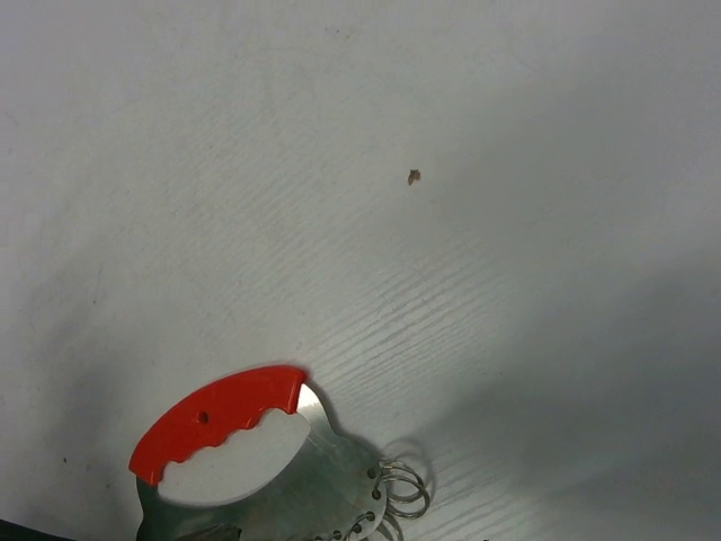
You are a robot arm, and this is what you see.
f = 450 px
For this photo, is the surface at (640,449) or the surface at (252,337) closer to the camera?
the surface at (640,449)
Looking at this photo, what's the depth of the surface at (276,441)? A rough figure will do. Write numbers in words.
eight inches
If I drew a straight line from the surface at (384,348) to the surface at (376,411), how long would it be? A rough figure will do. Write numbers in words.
one inch
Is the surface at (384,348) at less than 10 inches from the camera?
yes
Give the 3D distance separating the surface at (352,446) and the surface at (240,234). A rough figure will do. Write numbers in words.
four inches
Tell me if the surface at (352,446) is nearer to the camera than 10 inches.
yes
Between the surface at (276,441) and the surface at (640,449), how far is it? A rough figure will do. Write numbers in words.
six inches
